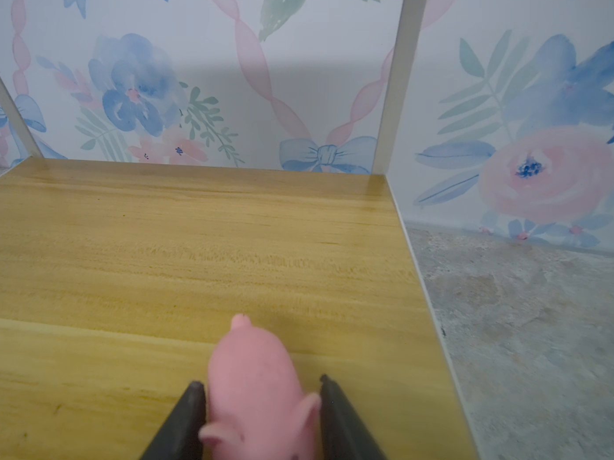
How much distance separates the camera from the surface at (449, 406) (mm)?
Approximately 113 millimetres
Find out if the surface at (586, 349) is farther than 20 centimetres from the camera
Yes
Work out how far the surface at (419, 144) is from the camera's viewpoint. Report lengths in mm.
Approximately 420 millimetres
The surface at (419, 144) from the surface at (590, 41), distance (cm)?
Approximately 16.9 centimetres
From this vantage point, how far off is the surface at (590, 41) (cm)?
Approximately 34.3 centimetres
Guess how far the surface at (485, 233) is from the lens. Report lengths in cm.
Approximately 46.1 centimetres
